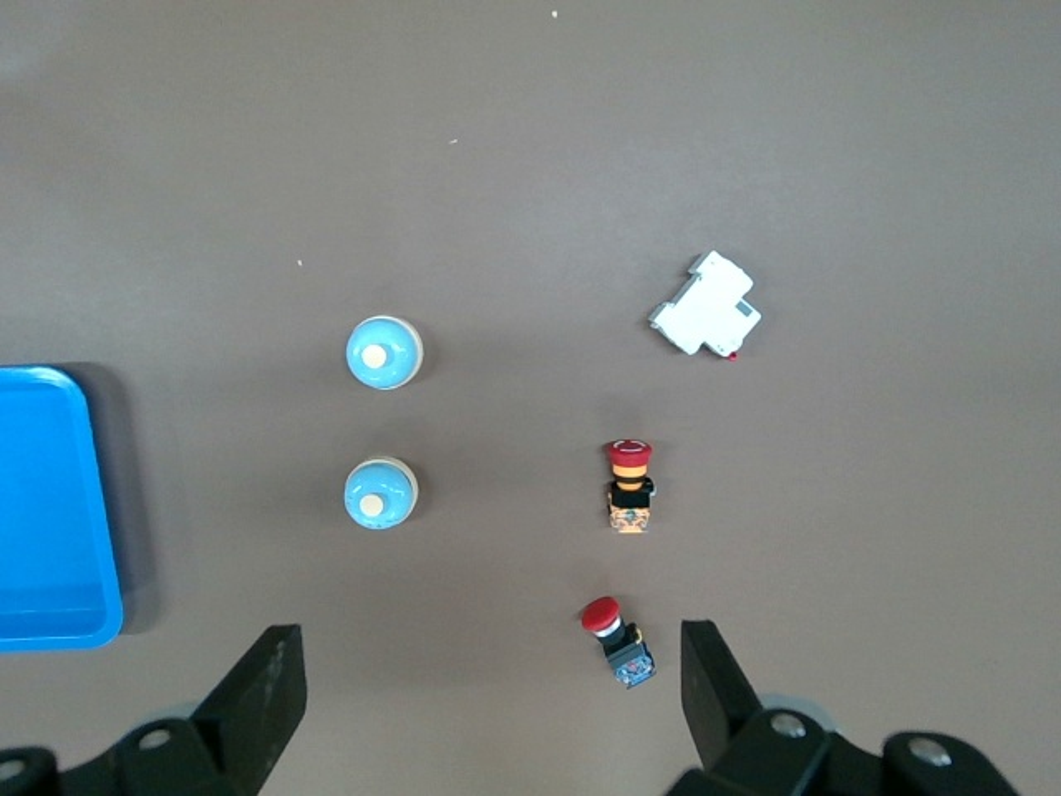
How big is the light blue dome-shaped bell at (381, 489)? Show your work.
True span ≈ 6.2 cm
Edge pixels: (381, 458), (381, 529)
Span in the image = 529 - 458 = 71 px
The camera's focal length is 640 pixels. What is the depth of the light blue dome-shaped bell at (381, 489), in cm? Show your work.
Depth = focal length * true span / span in the image = 640 * 6.2 / 71 = 55.9 cm
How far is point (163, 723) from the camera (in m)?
0.106
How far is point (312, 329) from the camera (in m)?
0.562
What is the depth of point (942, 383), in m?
0.555
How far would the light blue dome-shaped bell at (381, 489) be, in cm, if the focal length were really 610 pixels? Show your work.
Depth = focal length * true span / span in the image = 610 * 6.2 / 71 = 53.3 cm
